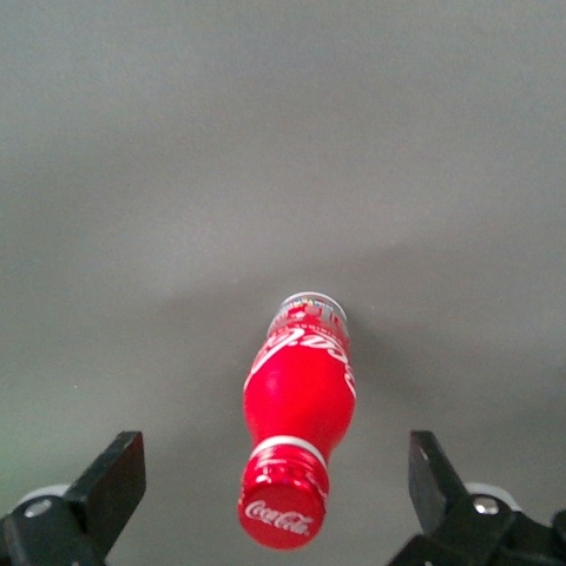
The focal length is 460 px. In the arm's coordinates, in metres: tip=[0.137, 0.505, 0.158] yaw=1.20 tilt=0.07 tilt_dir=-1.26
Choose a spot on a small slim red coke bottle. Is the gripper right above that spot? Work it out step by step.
Small slim red coke bottle: at (298, 392)
Going straight down, the gripper lands at: (271, 438)
Offset right in the image ≈ 0.007 m
Offset up in the image ≈ 0.002 m
Image right, in the arm's axes = (cos(yaw), sin(yaw)) = (cos(1.20), sin(1.20)) = (0.362, 0.932)
Image up, in the arm's axes = (-sin(yaw), cos(yaw)) = (-0.932, 0.362)
Move = offset right × image right + offset up × image up = 0.007 × (0.362, 0.932) + 0.002 × (-0.932, 0.362) = (0.001, 0.007) m
Goal = tip + move = (0.137, 0.505) + (0.001, 0.007) = (0.138, 0.512) m
Length of the move = √(0.001² + 0.007²) = 0.007 m
Lined up (within 0.02 m)? 0.007 < 0.02, so yes
